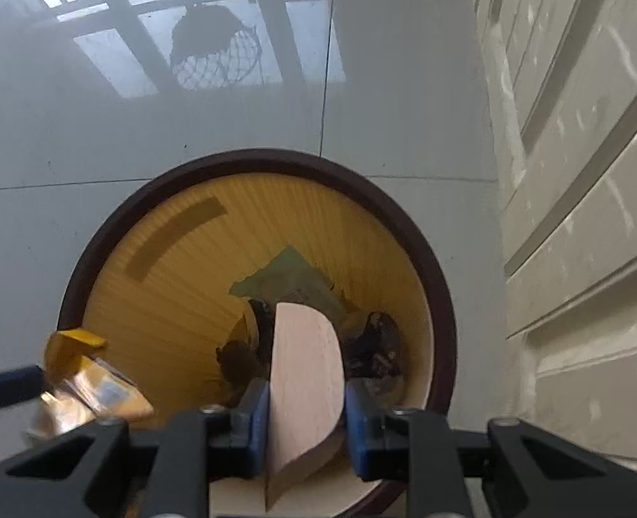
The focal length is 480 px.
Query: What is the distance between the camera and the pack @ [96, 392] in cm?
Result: 19.5cm
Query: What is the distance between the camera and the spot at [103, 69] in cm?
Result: 70.9cm
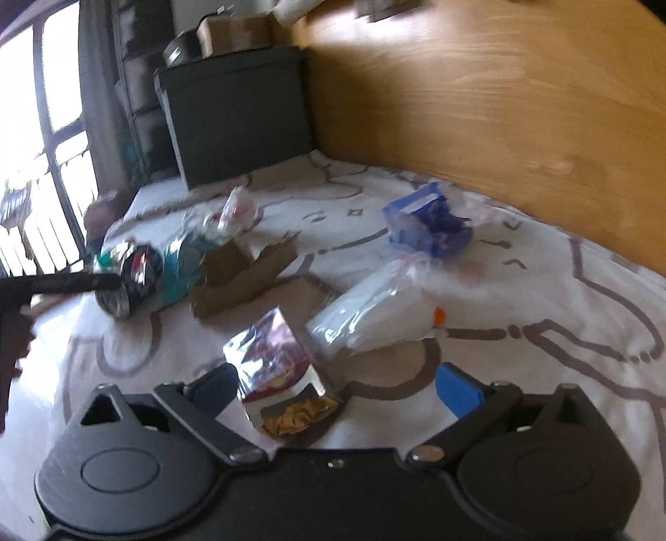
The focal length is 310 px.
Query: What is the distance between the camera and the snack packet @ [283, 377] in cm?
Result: 19.0cm
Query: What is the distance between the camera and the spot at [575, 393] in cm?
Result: 7.2cm
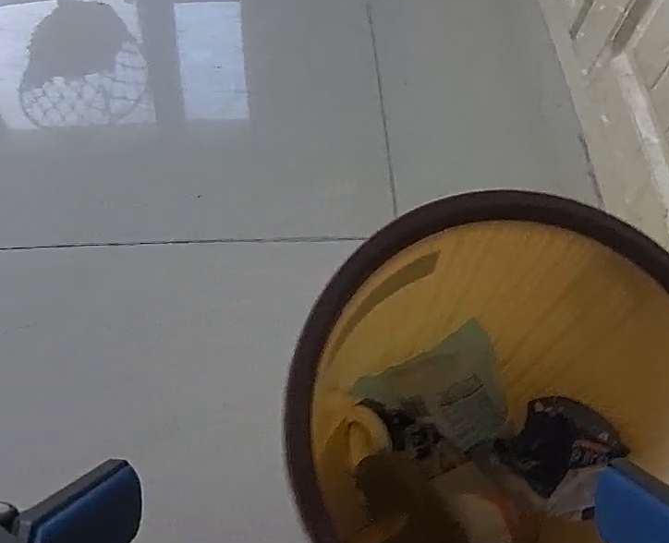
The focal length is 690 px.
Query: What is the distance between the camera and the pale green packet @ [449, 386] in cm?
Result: 46.9cm
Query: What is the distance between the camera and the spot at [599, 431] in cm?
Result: 43.7cm
